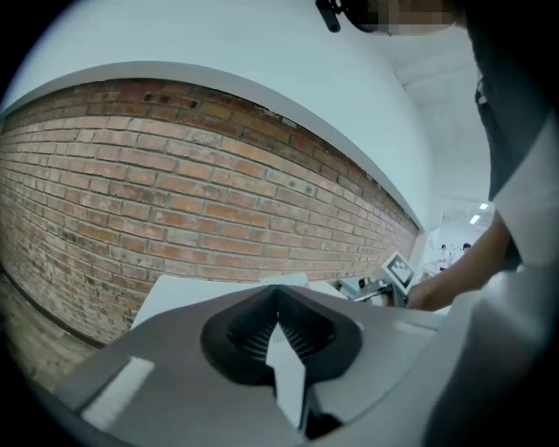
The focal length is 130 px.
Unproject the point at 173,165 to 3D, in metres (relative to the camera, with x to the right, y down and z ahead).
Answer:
(-0.339, -0.186, 0.339)

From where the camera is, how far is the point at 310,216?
23.02 inches

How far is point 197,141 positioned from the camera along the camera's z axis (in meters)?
0.35

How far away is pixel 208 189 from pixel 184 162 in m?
0.12

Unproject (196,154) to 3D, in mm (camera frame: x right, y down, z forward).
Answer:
(-269, -223, 363)

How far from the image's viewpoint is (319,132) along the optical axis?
1.468 ft

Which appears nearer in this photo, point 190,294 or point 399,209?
point 190,294

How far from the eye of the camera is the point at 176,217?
1.224ft

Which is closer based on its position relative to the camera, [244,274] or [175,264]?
[175,264]

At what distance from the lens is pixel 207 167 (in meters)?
0.39

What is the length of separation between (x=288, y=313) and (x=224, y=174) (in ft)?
1.45

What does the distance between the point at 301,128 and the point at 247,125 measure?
23.0cm

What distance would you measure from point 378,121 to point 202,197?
0.92 m

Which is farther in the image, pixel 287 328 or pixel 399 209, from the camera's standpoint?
pixel 399 209

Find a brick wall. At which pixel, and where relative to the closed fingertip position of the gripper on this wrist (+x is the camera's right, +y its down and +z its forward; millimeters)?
(174, 200), offset (-347, -127, 251)

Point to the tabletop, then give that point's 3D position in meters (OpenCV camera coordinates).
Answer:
(192, 293), at (-0.277, 0.229, 0.351)

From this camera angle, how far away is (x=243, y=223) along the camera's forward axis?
1.536 ft

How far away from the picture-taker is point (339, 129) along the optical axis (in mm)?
399

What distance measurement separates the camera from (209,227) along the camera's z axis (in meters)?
0.42
